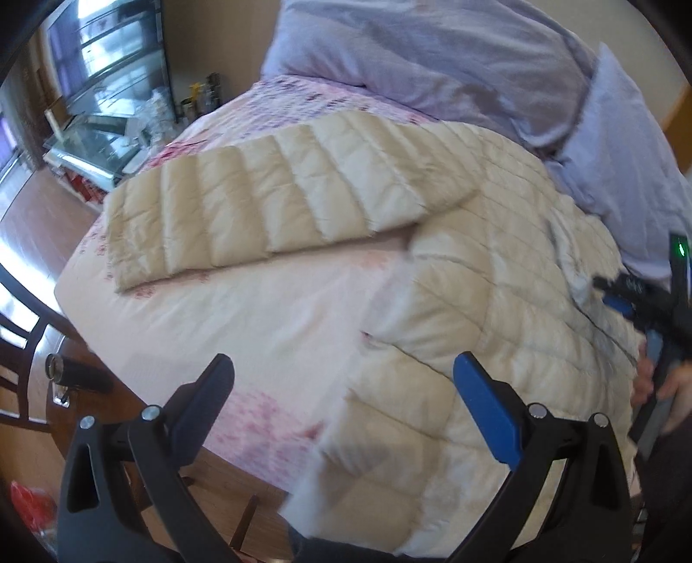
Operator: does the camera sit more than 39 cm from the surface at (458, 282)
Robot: No
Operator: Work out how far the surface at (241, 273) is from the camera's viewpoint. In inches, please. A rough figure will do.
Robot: ~8 in
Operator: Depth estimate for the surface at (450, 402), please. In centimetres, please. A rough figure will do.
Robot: ~17 cm
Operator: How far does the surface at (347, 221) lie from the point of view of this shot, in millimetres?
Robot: ~220 mm
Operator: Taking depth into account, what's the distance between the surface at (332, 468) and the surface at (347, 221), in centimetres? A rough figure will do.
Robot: ~19 cm
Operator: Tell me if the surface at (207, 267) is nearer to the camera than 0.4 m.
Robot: Yes
